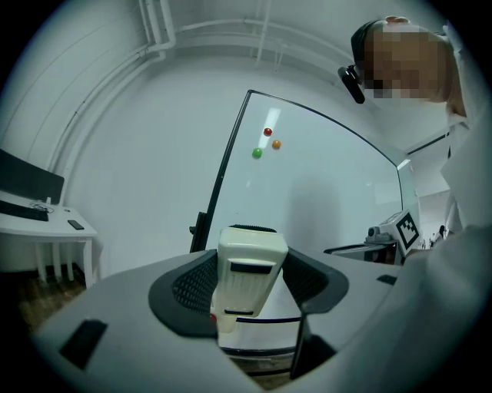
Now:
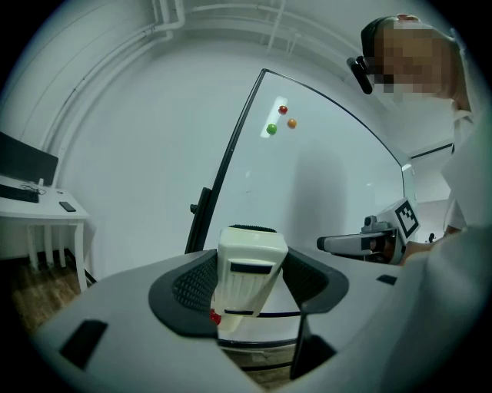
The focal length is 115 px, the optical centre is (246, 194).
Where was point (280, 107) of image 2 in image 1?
[265, 130]
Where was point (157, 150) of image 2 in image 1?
[158, 179]
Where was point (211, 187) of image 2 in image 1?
[205, 210]
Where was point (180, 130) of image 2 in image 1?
[176, 161]
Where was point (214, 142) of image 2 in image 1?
[206, 170]
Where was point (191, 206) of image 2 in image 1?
[190, 228]
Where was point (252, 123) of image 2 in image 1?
[239, 149]
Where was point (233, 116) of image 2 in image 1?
[222, 144]
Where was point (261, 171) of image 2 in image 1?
[249, 194]
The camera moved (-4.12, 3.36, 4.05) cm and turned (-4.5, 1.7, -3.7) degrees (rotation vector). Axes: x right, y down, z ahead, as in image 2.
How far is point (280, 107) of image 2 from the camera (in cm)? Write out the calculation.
Same point in image 1: (265, 130)
Lens distortion: too large to triangulate
Depth by eye ≈ 32.7 cm
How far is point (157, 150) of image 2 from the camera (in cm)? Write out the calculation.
Same point in image 1: (158, 179)
Lens distortion: too large to triangulate
Depth by eye ≈ 27.5 cm
